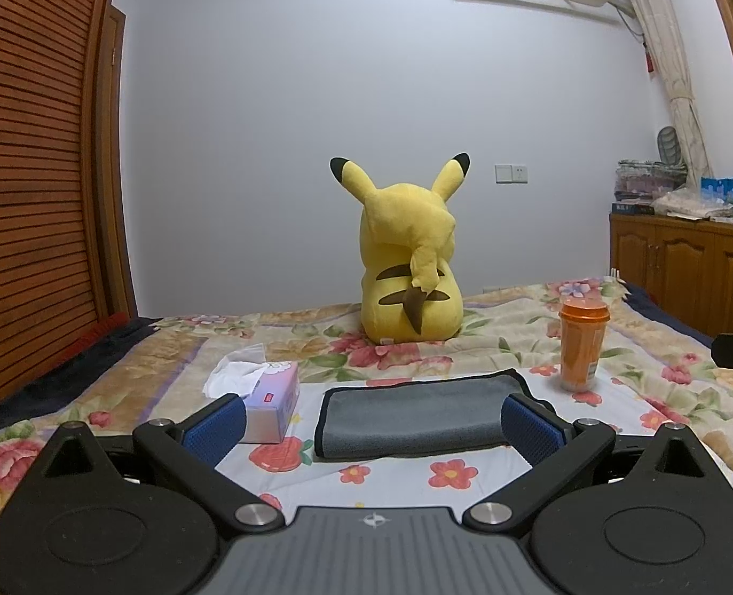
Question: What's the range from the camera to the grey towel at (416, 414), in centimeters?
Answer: 51 centimeters

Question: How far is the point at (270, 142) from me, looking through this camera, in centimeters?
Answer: 176 centimeters

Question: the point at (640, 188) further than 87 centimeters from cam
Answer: Yep

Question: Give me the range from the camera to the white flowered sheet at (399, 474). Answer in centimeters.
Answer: 41 centimeters

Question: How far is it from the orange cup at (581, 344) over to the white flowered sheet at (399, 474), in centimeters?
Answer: 33 centimeters

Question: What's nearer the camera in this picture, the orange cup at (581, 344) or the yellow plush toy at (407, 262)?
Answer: The orange cup

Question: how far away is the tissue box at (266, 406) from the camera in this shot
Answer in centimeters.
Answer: 47 centimeters

